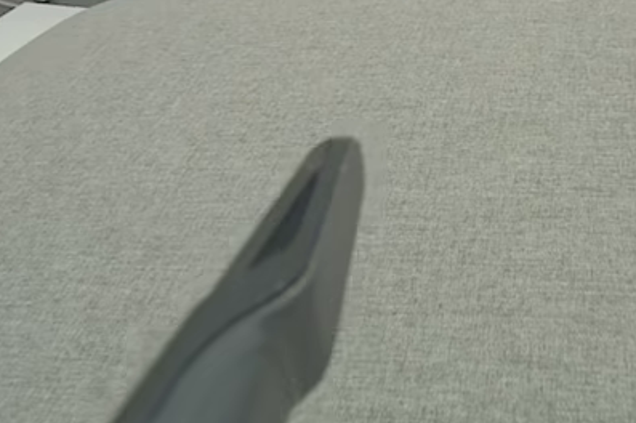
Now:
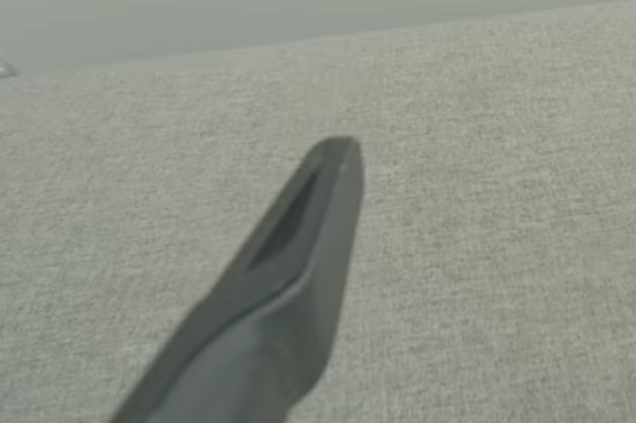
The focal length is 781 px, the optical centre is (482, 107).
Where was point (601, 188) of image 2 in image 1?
out of view
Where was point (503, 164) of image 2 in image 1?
out of view
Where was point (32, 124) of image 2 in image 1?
[388, 2]
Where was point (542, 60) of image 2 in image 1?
out of view
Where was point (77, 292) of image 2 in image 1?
[459, 120]
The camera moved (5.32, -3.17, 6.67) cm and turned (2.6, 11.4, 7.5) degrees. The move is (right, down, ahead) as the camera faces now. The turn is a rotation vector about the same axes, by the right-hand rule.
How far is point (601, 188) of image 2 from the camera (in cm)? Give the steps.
Same point in image 1: out of view, so can't triangulate
Estimated depth ≈ 24.7 cm
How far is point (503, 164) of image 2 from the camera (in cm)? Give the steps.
Same point in image 1: out of view, so can't triangulate
Estimated depth ≈ 26.1 cm
